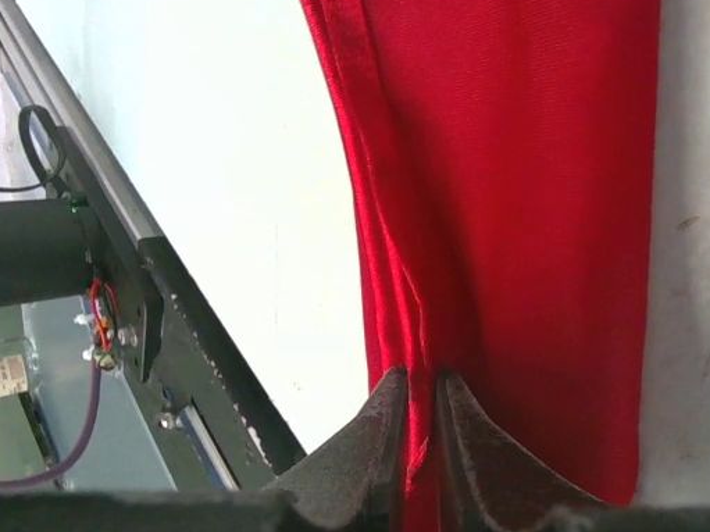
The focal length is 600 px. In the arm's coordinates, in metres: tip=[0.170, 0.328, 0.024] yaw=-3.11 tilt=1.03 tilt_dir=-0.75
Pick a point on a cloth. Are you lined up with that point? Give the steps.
Cloth: pixel (489, 72)
Going straight down, the gripper lands at: (461, 368)
Gap right in the image ≈ 0.017 m
Gap up in the image ≈ 0.070 m
Image right, in the arm's axes = (cos(yaw), sin(yaw)) = (cos(-3.11), sin(-3.11)) = (-1.000, -0.032)
Image up, in the arm's axes = (-sin(yaw), cos(yaw)) = (0.032, -1.000)
Move = gap right · image right + gap up · image up = 0.017 · (-1.000, -0.032) + 0.070 · (0.032, -1.000) = (-0.015, -0.071) m
New position = tip + move = (0.170, 0.328) + (-0.015, -0.071) = (0.155, 0.257) m
Distance to move = √((-0.015)² + (-0.071)²) = 0.073 m
Lined up (within 0.02 m)? 0.073 ≥ 0.02, so no
